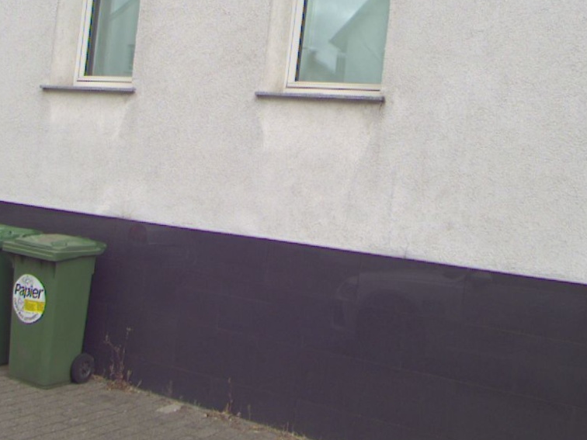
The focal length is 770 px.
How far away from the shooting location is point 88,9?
18.9ft

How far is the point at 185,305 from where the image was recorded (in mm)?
4908

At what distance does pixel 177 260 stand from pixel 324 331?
112 centimetres

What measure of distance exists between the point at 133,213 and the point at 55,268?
0.68 meters

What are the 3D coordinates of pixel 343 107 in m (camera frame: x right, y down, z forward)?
(0.28, -0.63, 4.50)

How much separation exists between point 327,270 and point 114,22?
2618 millimetres

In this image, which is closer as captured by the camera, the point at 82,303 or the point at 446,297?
the point at 446,297

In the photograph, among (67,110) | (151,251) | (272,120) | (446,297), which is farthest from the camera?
(67,110)

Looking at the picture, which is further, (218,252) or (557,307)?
(218,252)

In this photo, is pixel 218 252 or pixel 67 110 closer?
pixel 218 252

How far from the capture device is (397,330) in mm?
4299

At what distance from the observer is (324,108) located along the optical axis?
15.0ft

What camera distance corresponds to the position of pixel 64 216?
541 centimetres

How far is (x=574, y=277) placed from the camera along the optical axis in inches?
155

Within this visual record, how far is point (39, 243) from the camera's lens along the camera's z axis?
485 cm

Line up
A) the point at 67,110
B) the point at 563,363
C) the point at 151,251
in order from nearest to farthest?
the point at 563,363
the point at 151,251
the point at 67,110

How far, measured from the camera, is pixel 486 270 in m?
4.12

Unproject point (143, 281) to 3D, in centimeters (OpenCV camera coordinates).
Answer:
(-101, 39, 506)

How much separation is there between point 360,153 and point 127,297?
1.87 metres

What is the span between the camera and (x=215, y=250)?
4.81 m

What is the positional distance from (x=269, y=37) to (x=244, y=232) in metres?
1.18

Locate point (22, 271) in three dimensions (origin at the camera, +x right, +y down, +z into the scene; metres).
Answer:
(-1.75, 0.32, 4.83)

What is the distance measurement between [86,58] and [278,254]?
7.70 ft
